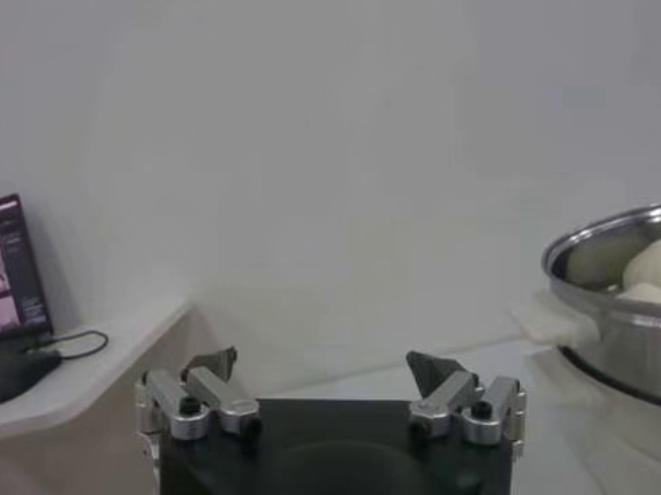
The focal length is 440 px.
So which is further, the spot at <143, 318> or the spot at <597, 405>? spot at <143, 318>
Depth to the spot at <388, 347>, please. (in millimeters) 746
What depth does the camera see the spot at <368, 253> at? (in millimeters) 722
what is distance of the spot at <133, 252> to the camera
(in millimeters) 747
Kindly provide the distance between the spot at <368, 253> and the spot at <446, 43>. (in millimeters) 333
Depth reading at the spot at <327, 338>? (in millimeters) 750
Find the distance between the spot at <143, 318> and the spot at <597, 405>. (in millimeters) 613
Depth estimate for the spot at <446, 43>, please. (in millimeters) 656
